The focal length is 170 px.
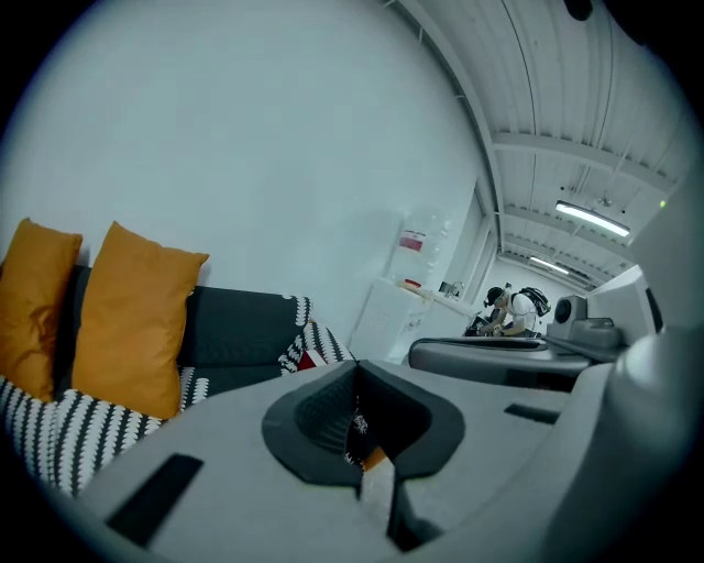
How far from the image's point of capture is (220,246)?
0.512 meters

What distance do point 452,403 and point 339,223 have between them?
0.819m

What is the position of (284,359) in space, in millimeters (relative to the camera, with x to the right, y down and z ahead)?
(-328, 372, 704)

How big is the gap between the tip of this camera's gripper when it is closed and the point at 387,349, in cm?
89.5

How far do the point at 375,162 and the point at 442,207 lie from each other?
88.1 centimetres

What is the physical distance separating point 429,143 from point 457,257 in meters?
2.015

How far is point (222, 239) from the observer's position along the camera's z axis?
0.508 metres

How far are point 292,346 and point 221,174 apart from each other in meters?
0.760

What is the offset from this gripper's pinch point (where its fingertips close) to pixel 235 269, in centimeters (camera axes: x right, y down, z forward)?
(-47.6, -9.4, 46.7)

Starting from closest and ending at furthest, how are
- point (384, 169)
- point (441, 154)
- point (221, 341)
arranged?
point (221, 341)
point (384, 169)
point (441, 154)

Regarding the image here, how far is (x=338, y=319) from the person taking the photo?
1.015 m

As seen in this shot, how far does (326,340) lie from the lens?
678 mm

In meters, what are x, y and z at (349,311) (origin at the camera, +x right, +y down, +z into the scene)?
(-0.031, 0.202, 1.047)

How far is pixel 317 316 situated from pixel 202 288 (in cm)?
57.4

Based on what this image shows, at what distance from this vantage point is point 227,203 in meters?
0.476

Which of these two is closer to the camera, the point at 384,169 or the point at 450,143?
the point at 384,169

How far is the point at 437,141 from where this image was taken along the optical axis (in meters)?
1.005

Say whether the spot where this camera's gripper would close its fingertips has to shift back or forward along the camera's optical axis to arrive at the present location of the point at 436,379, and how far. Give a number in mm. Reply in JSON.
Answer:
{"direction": "back", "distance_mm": 37}

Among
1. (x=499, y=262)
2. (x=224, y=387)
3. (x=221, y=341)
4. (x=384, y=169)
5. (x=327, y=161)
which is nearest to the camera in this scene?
(x=224, y=387)

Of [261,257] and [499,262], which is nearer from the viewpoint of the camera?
[261,257]

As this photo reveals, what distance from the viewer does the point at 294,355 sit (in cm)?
71.4

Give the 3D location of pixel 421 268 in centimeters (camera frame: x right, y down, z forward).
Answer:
(38.3, -6.5, 89.9)

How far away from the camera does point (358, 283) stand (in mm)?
1009

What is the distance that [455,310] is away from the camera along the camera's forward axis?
1.549m

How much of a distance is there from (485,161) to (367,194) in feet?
7.689

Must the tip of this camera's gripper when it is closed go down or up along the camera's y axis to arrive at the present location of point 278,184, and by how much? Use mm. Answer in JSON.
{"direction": "up", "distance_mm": 430}

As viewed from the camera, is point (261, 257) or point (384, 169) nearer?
point (261, 257)
